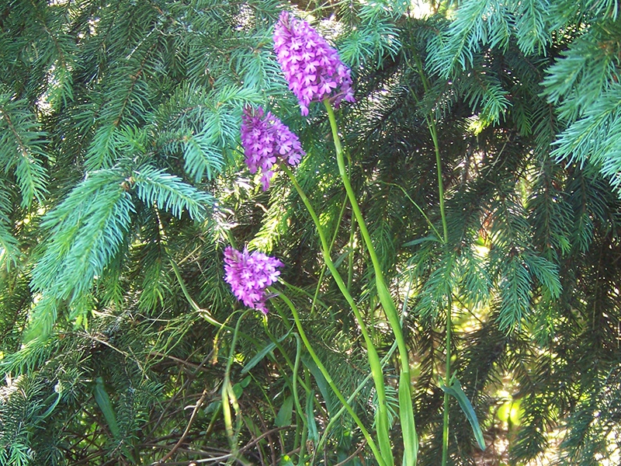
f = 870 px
Question: What's the z-distance of the green leaf near (466, 410) from the camera? Reply in plain English.
Answer: The camera is 56.4 centimetres from the green leaf near (466, 410).

Question: I want the one farther from the camera, the spot at pixel (580, 202) or the spot at pixel (185, 99). Reply in plain English.
Answer: The spot at pixel (580, 202) is farther.

Question: From this vantage point, how far off is the green plant stalk near (231, 394)? Reply in plain English.
Answer: Estimated at 59.8 centimetres.

Question: What's the z-distance of the spot at pixel (613, 272) from the camera? Reply in plain English.
Answer: Around 68.9 centimetres.

